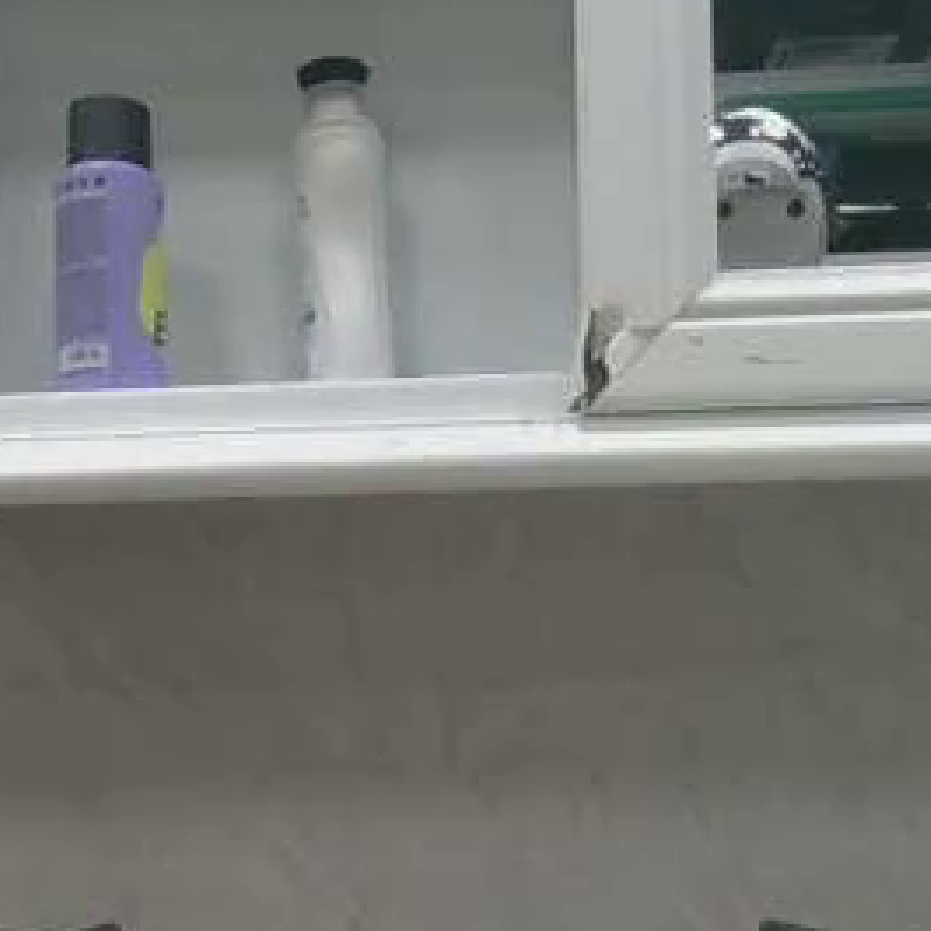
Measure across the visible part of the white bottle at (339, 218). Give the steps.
Real size ≈ 3.4 cm
Opposite edges: (303, 220), (387, 217)
Size in the image = sqrt((387 - 303)^2 + (220 - 217)^2) = 84 px
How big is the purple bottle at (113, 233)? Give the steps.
Real size ≈ 11.3 cm
Opposite edges: (113, 99), (113, 386)
Size in the image = 386 - 99 = 287 px
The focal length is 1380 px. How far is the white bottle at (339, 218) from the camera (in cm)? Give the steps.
Distance from the camera = focal length * real size / size in the image = 1380 * 3.4 / 84 = 55.9 cm
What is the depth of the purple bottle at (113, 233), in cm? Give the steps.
Distance from the camera = focal length * real size / size in the image = 1380 * 11.3 / 287 = 54.3 cm
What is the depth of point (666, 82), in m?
0.480
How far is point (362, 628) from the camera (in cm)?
60.1
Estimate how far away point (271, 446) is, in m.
0.489
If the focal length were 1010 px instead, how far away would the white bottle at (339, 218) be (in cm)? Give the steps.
Distance from the camera = focal length * real size / size in the image = 1010 * 3.4 / 84 = 40.9 cm
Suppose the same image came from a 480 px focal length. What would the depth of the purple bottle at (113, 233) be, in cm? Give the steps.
Distance from the camera = focal length * real size / size in the image = 480 * 11.3 / 287 = 18.9 cm
